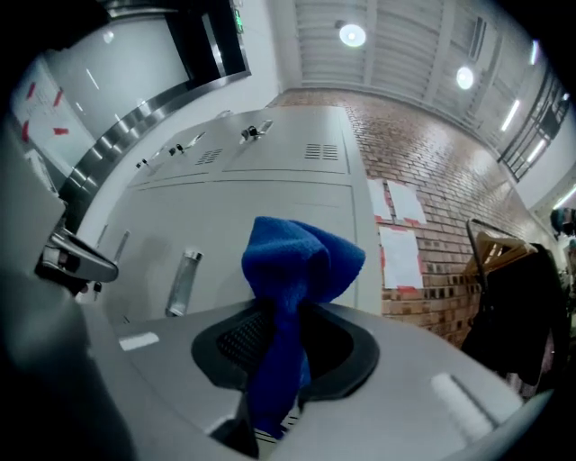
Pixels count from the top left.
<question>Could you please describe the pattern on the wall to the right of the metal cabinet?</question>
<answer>It has a pattern of brownish bricks with lighter lines between them.</answer>
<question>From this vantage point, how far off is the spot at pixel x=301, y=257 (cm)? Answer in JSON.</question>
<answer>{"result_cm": 9}</answer>
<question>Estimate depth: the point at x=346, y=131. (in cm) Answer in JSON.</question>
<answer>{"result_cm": 31}</answer>
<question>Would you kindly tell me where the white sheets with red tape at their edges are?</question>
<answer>On the wall beside the grey cabinet</answer>
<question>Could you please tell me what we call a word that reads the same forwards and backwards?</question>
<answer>A palindrome</answer>
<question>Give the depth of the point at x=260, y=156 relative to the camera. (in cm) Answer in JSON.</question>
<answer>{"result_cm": 28}</answer>
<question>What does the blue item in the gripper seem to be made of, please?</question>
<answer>It seems to be made of soft, fuzzy fabric.</answer>
